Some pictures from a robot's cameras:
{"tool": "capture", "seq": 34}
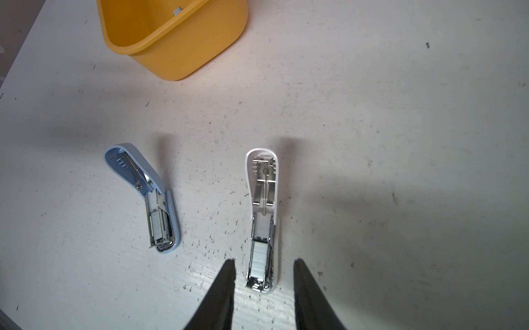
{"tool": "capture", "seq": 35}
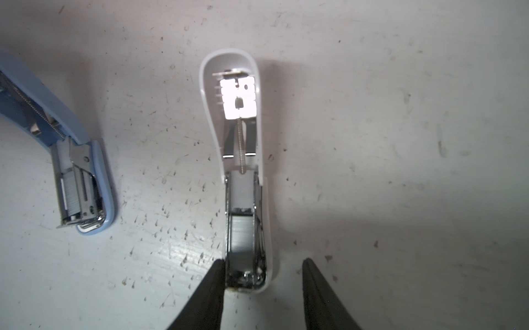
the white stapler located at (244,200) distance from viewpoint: 9.5 centimetres
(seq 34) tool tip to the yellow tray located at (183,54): 21.4 centimetres
